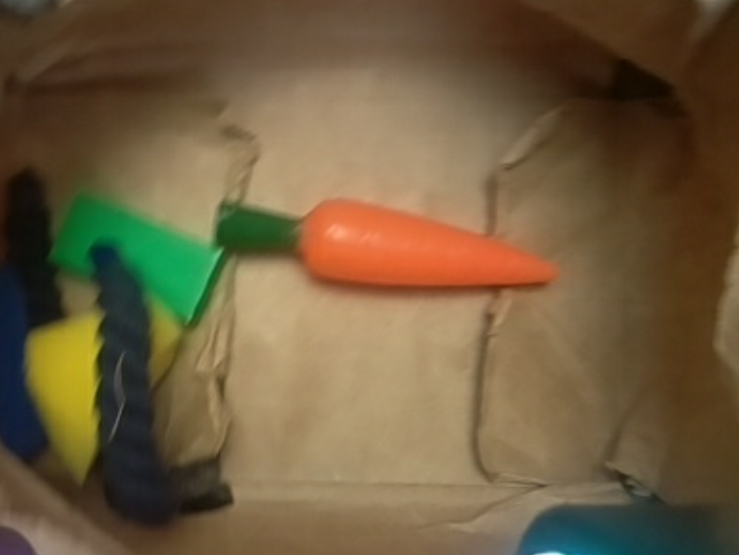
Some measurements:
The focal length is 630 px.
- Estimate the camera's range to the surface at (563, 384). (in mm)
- 253 mm.
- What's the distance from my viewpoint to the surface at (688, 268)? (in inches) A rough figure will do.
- 10 in.
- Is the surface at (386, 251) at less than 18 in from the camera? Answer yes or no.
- Yes.
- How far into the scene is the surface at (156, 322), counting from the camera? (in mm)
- 211 mm.
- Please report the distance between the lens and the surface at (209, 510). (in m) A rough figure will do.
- 0.22 m.
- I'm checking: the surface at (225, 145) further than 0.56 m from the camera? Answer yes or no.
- No.
